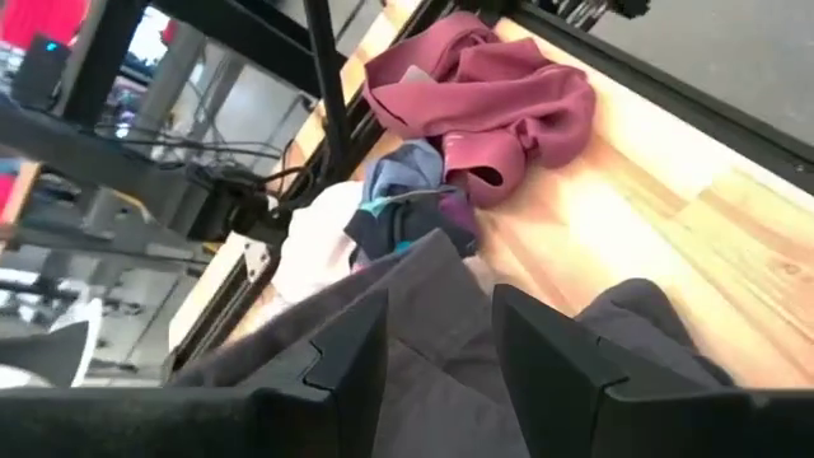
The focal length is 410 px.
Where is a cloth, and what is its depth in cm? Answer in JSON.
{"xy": [506, 106], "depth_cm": 32.9}
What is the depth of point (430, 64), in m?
0.405
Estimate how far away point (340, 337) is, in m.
0.073
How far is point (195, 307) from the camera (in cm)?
71.2
